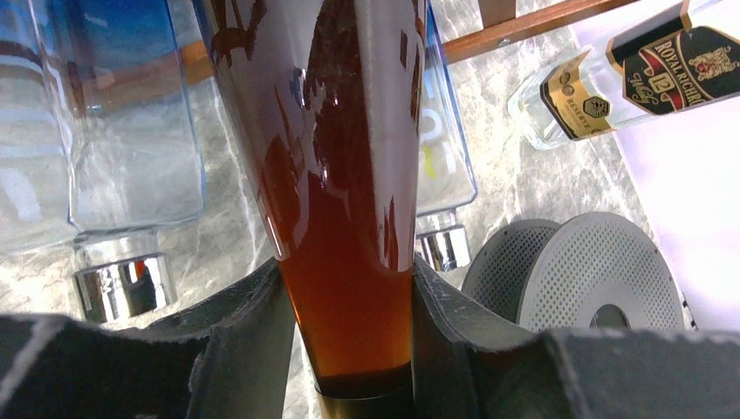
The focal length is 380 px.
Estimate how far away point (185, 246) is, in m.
0.227
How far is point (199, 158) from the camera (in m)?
0.173
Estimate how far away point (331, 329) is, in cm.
11.2
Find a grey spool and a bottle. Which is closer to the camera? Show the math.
Grey spool: at (496, 275), depth ≈ 32.4 cm
Bottle: at (659, 69), depth ≈ 24.6 cm
Depths: 24.6 < 32.4
Closer: bottle
